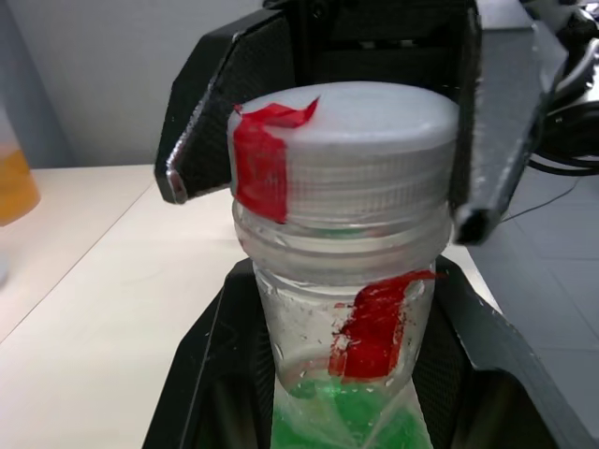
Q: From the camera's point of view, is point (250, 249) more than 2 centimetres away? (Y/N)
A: Y
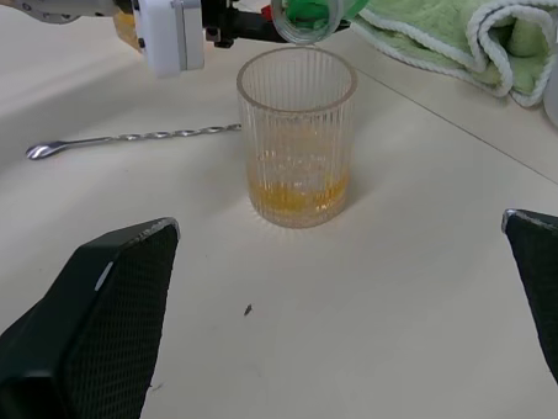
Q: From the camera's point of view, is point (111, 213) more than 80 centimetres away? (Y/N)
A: N
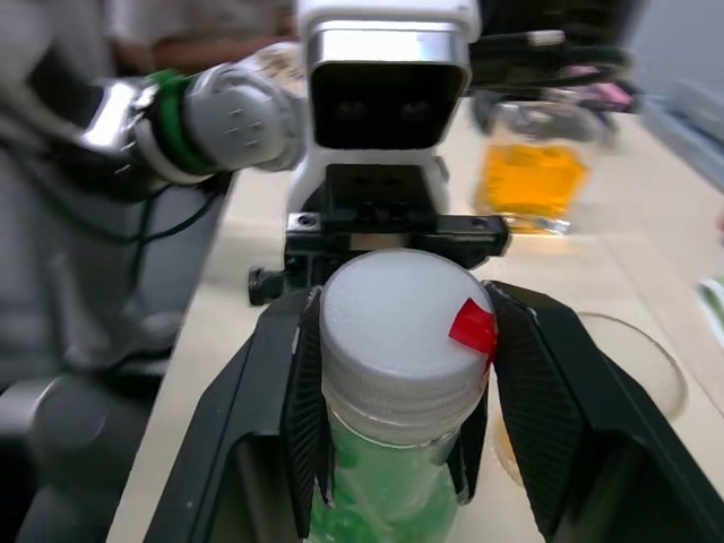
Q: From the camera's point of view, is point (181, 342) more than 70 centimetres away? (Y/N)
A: N
